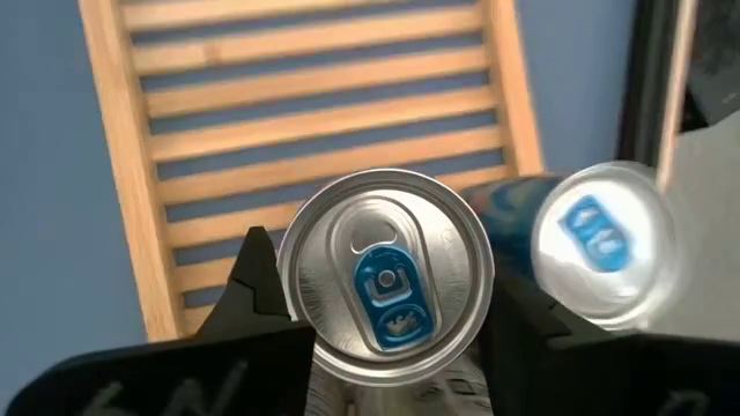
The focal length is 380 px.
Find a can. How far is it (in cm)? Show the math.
Pixel: (386, 259)
Edges: (339, 179), (437, 370)
Apparent size = sqrt((437 - 339)^2 + (370 - 179)^2) = 215 px
True size: about 5.4 cm
Distance from the camera = focal length * true size / apparent size = 380 * 5.4 / 215 = 9.5 cm
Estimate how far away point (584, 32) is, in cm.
26.3
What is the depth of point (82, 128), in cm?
22.5
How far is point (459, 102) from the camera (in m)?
0.249
